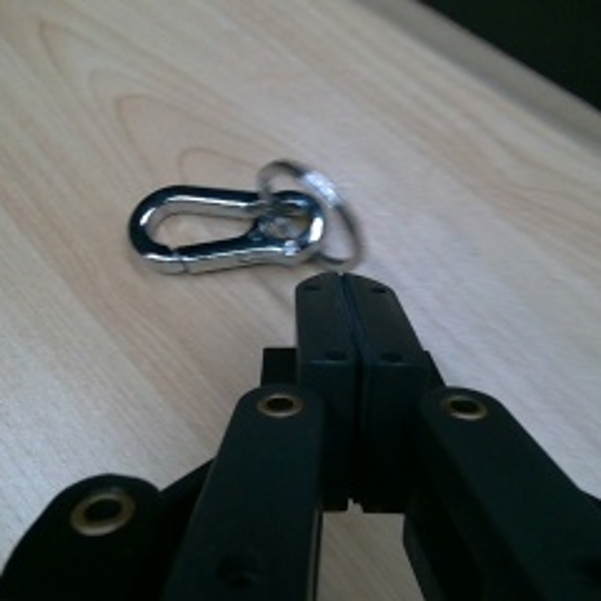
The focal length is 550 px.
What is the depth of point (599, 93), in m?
0.15
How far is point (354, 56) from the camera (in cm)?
16.4
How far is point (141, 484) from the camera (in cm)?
6.1
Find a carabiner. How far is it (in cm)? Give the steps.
Pixel: (281, 239)
Edge pixels: (128, 229), (321, 229)
Size in pixels = 321 - 128 = 193 px
True size ≈ 4.7 cm
Distance = focal length * true size / size in pixels = 550 * 4.7 / 193 = 13.4 cm
